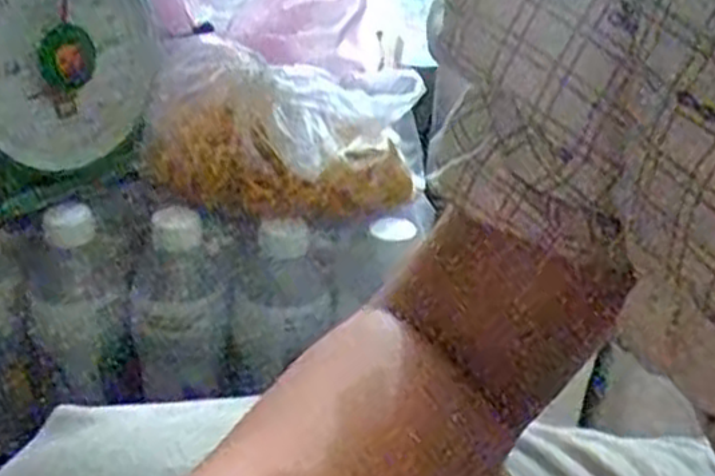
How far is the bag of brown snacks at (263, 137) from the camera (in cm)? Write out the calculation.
Opposite edges: (153, 92), (413, 197)
True span ≈ 16.9 cm
Span in pixels = √((413 − 153)² + (197 − 92)²) = 280 px
Focal length ≈ 940 px
Distance = focal length × true span / span in pixels = 940 × 16.9 / 280 = 56.7 cm
